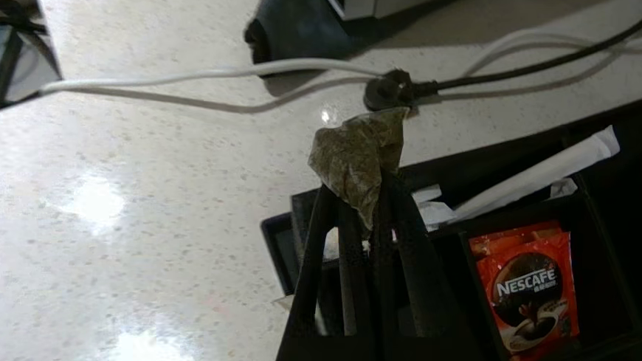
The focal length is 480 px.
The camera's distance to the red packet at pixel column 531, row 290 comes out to 10.3 in.
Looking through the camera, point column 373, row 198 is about 4.9 in away.
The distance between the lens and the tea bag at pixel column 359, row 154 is 5.2 in.
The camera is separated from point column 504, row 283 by 10.2 in.
